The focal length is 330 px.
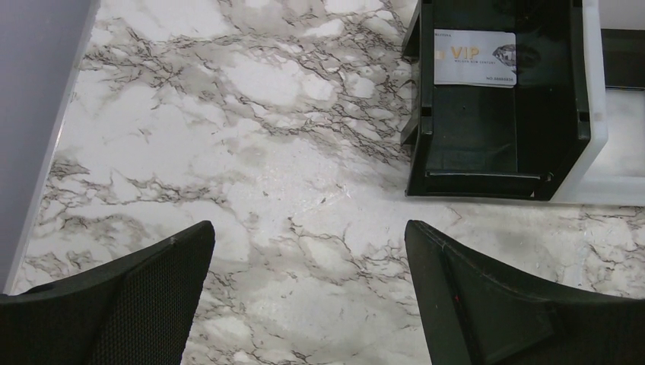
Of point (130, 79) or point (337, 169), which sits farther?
point (130, 79)

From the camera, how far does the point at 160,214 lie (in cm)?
31.5

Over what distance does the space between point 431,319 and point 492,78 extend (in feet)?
0.912

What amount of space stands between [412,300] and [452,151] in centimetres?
14.2

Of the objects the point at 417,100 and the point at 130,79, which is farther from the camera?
the point at 130,79

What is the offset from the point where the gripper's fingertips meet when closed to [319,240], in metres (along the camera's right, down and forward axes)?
(0.001, 0.032, 0.157)

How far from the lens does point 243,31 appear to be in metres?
0.337

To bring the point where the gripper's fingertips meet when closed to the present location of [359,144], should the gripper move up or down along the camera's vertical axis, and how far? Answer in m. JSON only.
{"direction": "up", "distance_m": 0.059}

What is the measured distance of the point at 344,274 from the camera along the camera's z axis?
302 millimetres

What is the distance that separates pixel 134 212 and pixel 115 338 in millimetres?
275

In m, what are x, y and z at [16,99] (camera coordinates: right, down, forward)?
(-0.301, -0.084, 0.317)

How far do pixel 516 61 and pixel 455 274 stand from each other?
303mm

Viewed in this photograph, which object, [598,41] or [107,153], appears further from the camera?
[107,153]

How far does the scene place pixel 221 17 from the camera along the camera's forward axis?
340 millimetres

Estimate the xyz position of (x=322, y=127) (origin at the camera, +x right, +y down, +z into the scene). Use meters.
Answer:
(-0.003, -0.058, 0.320)

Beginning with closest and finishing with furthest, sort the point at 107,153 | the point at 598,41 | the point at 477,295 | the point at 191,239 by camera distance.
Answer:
the point at 477,295, the point at 191,239, the point at 598,41, the point at 107,153

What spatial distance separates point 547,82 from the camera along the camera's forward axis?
268 mm

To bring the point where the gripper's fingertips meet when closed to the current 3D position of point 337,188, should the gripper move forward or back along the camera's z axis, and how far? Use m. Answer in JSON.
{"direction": "forward", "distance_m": 0.163}

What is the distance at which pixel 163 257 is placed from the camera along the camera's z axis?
0.100m

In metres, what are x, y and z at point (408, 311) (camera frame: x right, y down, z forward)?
(0.074, 0.112, 0.295)

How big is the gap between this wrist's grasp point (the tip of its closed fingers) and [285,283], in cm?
17.1

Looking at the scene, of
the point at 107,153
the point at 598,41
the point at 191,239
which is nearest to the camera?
the point at 191,239

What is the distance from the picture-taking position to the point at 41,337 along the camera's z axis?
0.057m

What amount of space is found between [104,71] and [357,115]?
265 mm

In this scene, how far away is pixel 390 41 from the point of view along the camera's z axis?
0.330 m

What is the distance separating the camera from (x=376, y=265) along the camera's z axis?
0.990ft

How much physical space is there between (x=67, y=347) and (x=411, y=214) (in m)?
0.276
